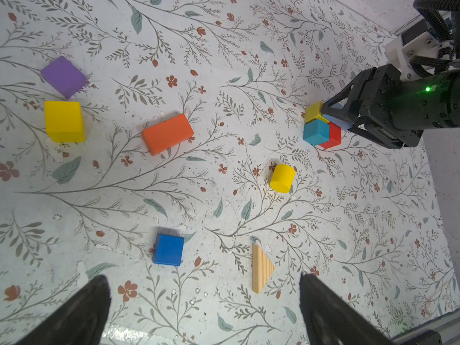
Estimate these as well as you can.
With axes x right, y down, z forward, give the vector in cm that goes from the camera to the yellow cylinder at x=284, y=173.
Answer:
(11.5, 0.4, 30.0)
